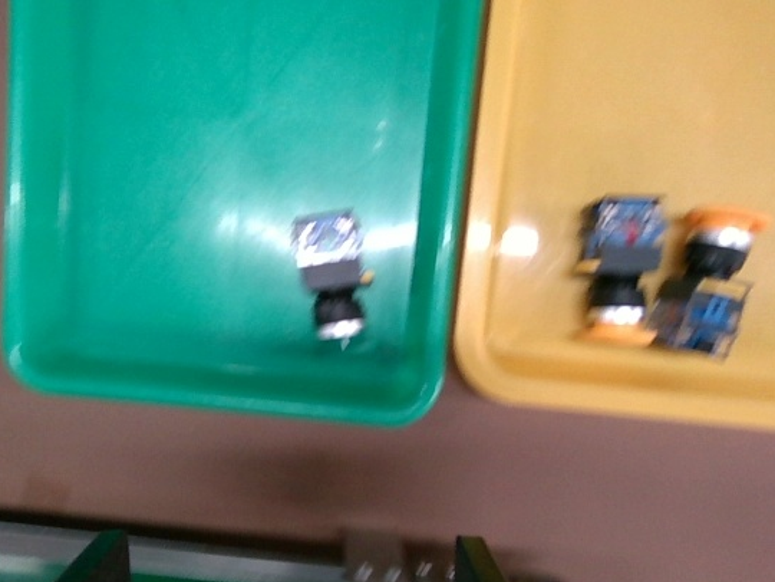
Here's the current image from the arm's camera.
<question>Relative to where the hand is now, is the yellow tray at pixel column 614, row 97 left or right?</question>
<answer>Right</answer>
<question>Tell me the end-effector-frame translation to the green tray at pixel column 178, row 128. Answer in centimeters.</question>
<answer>Left: 7.8 centimeters, up: 16.7 centimeters, forward: 17.9 centimeters</answer>
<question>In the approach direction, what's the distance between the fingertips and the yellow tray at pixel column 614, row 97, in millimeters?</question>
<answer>168 millimeters</answer>
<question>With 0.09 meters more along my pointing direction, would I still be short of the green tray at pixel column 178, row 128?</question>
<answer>Yes</answer>
